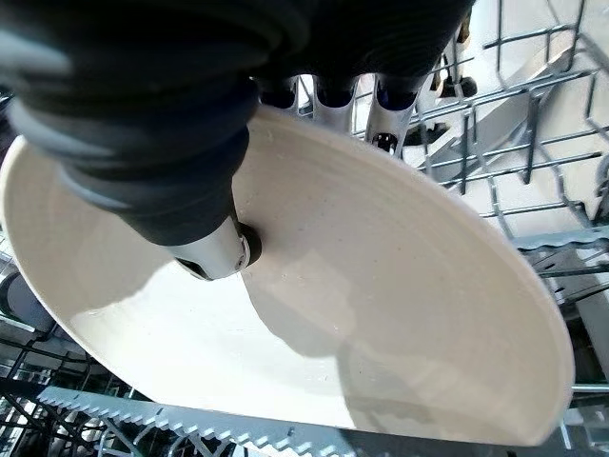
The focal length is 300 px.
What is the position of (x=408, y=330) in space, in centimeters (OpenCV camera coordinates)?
(5.5, 4.1, 14.1)

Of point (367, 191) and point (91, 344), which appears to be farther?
point (91, 344)

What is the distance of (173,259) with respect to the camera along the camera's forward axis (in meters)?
0.171

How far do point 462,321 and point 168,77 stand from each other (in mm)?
125

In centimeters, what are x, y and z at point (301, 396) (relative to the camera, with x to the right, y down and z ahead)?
(0.7, 10.5, 20.7)

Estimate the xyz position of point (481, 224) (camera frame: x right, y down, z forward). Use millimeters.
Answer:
(53, -5, 85)

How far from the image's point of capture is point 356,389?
18.7 centimetres

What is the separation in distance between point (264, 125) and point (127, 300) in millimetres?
148

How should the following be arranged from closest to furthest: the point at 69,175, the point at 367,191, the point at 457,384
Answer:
the point at 69,175 < the point at 367,191 < the point at 457,384

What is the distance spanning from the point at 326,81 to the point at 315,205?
4.4 cm

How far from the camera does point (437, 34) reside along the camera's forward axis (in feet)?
0.262

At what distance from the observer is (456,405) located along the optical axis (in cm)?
15.0

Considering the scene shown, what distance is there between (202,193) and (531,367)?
5.01 inches

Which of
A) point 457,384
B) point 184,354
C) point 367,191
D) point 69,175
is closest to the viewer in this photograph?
point 69,175

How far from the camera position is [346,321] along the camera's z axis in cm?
15.9

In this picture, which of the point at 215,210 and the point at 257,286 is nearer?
the point at 215,210

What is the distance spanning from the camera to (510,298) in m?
0.095

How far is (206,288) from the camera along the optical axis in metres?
0.177

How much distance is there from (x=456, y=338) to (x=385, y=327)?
0.031 metres

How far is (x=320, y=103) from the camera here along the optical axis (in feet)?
0.461

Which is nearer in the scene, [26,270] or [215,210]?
[215,210]

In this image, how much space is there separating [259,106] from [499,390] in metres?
0.151

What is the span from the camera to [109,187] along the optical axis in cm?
6.1
